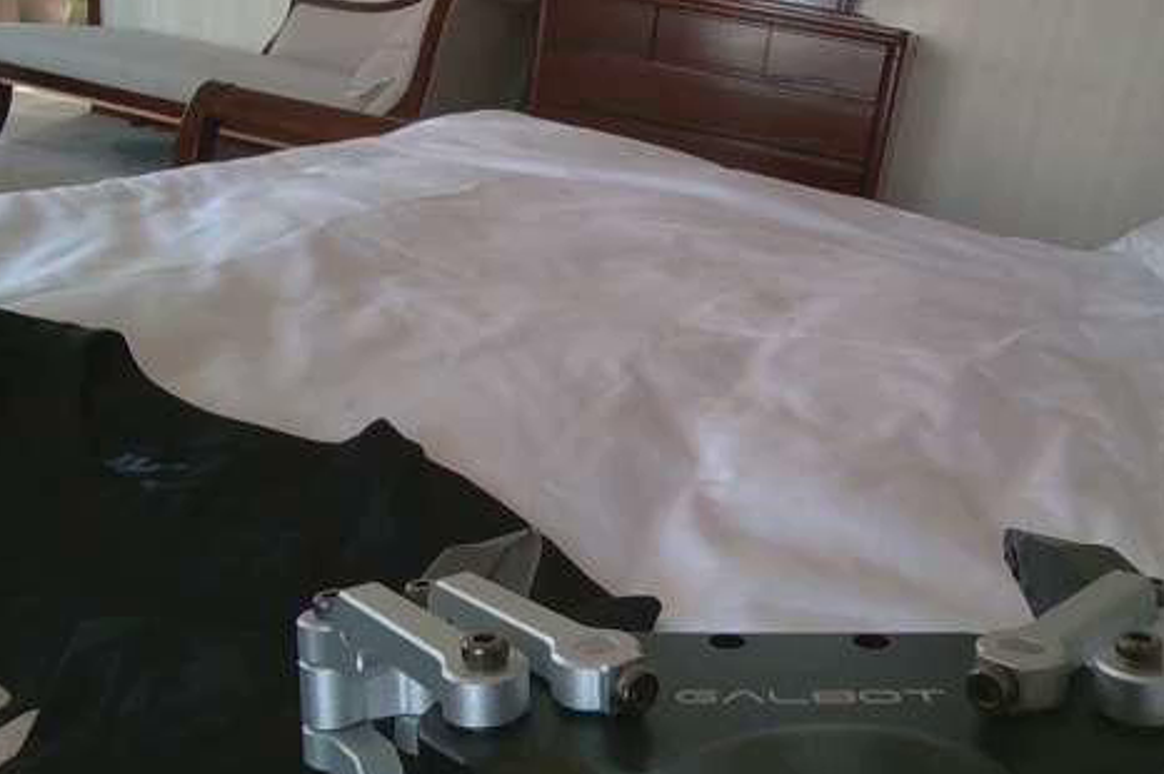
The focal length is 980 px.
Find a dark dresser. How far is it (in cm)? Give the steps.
Location: (743, 81)
Endpoints: (538, 31), (893, 115)
Apparent size = √((893 − 538)² + (115 − 31)²) = 365 px
Real size ≈ 112.5 cm
Distance = focal length × real size ÷ apparent size = 980 × 112.5 ÷ 365 = 302.1 cm
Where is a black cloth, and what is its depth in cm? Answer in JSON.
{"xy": [136, 540], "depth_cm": 39.9}
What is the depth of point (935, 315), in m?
0.816
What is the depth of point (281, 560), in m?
0.402
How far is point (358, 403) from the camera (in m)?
0.534
